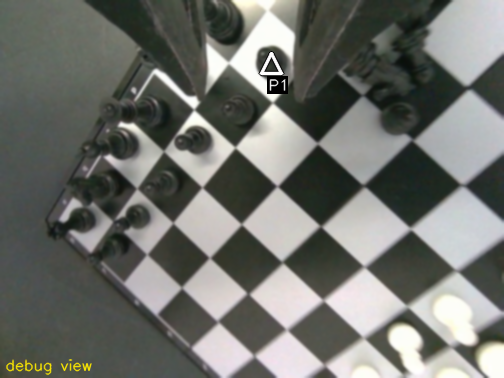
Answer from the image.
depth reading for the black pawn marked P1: 15 cm
